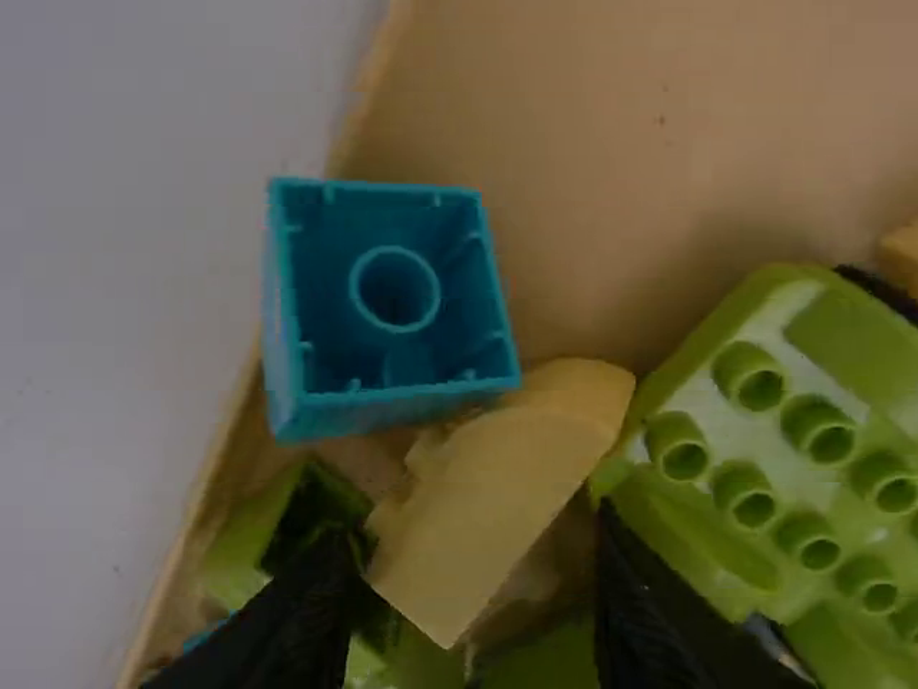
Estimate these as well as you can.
1. Find: distance between gripper tips and the pale yellow block seen at [492, 481]. I need it in metres. Answer in a sentence.
The gap between the jaw tips and the pale yellow block seen at [492, 481] is about 0.017 m.
